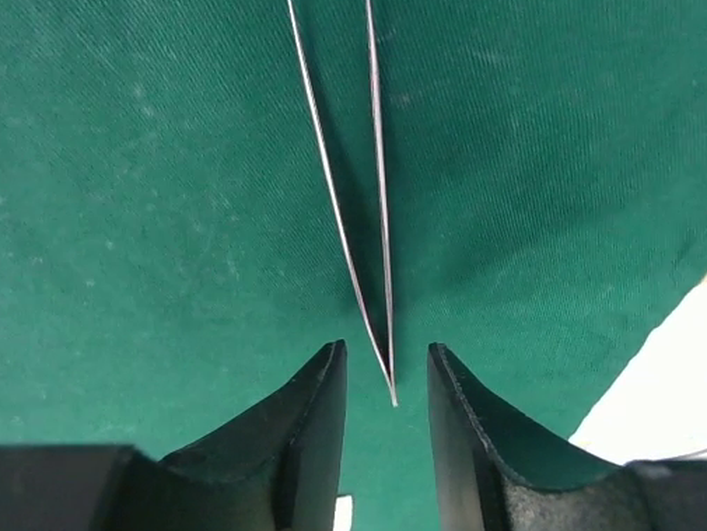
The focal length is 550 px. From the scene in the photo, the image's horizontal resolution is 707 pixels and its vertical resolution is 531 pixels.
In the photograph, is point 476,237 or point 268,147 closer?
point 268,147

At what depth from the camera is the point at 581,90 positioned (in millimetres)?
107

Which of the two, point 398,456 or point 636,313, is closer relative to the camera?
point 636,313

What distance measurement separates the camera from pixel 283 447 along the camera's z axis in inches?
3.12

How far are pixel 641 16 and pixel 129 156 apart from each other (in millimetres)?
99

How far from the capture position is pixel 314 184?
0.12m

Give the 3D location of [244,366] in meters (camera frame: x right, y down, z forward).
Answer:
(-0.033, 0.031, 0.170)

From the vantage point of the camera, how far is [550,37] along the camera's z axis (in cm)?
9.9

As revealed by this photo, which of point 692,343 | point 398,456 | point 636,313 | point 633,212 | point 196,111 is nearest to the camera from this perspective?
point 196,111

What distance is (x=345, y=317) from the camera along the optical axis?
0.16 metres

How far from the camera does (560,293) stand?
155 millimetres

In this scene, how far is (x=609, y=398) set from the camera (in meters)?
0.21

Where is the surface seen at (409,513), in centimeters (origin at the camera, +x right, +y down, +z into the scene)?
(3.0, 13.4, 28.9)

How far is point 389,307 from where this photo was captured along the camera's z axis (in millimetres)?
152

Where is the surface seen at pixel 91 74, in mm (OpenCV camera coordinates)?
(-45, -33, 99)

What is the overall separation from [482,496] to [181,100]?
84 millimetres

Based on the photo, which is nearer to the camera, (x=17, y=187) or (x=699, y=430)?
(x=17, y=187)

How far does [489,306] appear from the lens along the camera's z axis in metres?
0.16

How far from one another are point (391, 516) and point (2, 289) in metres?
0.23

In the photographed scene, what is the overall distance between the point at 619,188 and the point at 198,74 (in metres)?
0.10

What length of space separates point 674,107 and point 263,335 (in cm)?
11.7

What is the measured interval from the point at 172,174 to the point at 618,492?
0.339 feet

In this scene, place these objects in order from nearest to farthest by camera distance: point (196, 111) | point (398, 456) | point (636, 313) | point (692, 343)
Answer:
point (196, 111) < point (636, 313) < point (692, 343) < point (398, 456)
